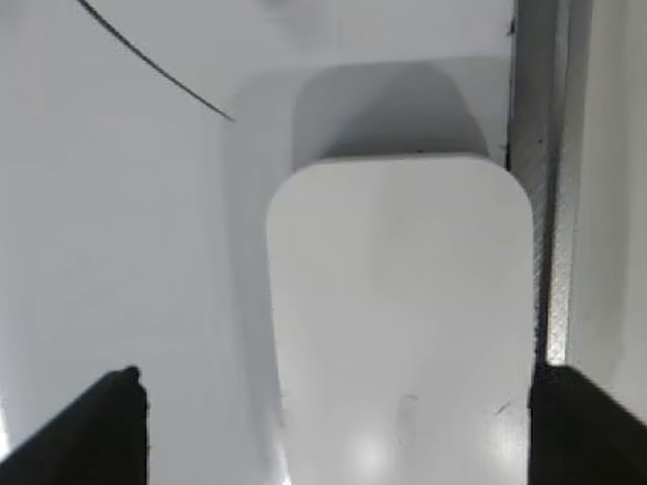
Please report the distance between the lens and point (x=110, y=464). Use mm. Tell me briefly.
Maybe 103 mm.
Please report the distance between the lens and point (x=235, y=160). Use mm. Tell me briefly.
Maybe 196 mm.
Please report the distance between the lens and point (x=525, y=17). Use mm. Tell me briefly.
Maybe 178 mm.
Please report the distance between the lens and the eraser at (x=403, y=377). Use mm. Tell me briefly.
Maybe 191 mm.
